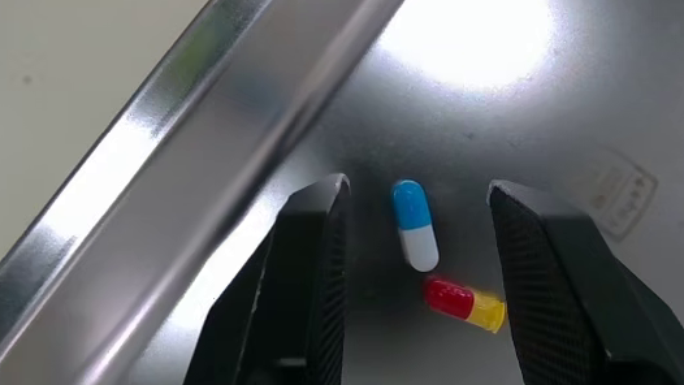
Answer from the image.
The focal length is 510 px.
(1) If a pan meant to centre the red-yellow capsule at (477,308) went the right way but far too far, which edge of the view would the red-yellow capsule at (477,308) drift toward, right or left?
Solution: left
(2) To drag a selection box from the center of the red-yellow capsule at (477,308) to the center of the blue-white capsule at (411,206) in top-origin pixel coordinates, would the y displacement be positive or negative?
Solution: negative
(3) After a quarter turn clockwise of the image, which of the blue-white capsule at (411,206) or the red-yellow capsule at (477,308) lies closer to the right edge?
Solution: the blue-white capsule
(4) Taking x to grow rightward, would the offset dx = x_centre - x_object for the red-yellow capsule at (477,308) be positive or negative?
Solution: negative
